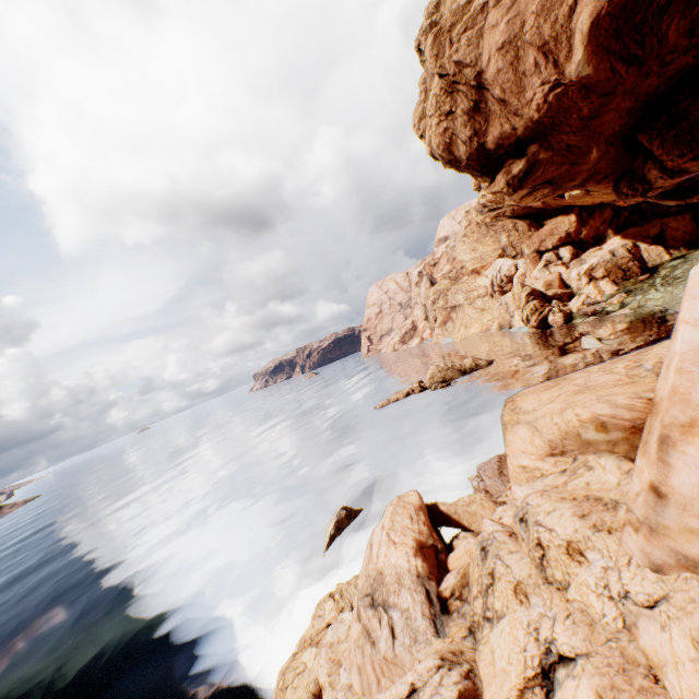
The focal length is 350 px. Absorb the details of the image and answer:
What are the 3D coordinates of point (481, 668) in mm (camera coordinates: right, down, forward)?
(2283, 5542, 6062)

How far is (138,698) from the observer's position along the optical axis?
15.1 metres

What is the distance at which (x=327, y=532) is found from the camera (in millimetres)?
21922

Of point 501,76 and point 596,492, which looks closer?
point 596,492

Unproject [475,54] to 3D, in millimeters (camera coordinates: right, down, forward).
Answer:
(9774, -22889, 27078)

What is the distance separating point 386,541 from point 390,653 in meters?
2.20

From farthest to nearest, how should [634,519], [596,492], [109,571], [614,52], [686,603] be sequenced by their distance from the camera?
[109,571] > [614,52] > [596,492] > [634,519] > [686,603]

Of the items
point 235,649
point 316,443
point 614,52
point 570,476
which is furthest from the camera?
point 316,443

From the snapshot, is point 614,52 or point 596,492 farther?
point 614,52

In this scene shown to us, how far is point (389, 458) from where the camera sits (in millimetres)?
29844

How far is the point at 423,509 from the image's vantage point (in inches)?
382

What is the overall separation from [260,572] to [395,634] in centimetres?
1619

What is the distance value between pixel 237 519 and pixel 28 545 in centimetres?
4699

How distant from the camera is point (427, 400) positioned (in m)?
42.8

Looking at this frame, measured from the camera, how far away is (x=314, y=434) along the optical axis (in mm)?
49188

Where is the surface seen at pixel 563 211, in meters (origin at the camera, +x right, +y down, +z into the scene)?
(39.63, -25.65, 64.88)

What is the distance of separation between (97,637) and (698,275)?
3124 centimetres

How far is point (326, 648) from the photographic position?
9375 millimetres

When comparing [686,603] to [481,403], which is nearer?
[686,603]

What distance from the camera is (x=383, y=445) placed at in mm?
33562

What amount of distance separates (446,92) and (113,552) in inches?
2100

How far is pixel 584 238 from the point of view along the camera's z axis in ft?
199

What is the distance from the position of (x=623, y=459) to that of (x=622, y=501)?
0.90 metres
